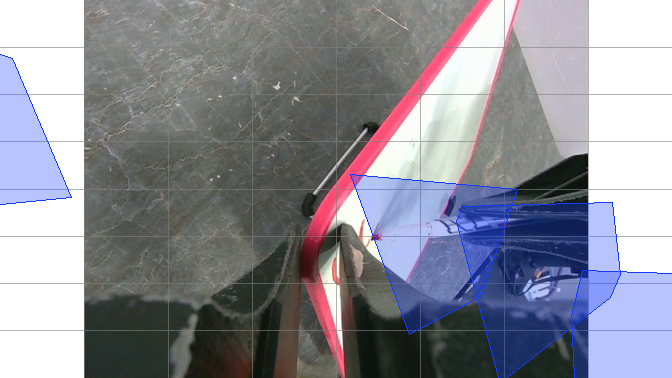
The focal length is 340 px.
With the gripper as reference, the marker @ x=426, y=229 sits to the right.
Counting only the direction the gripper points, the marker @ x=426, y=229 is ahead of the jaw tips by 0.025 m.
